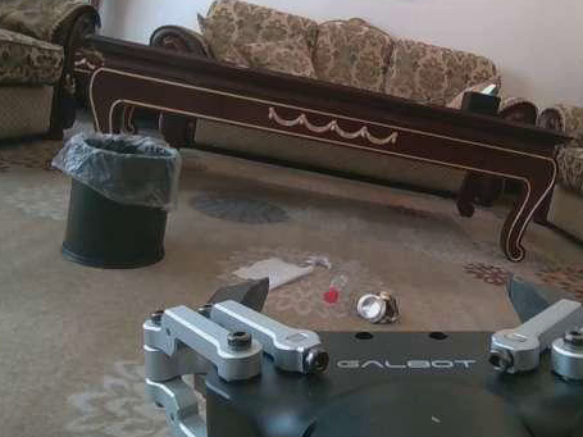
the trash bin longest visible dimension: 313mm
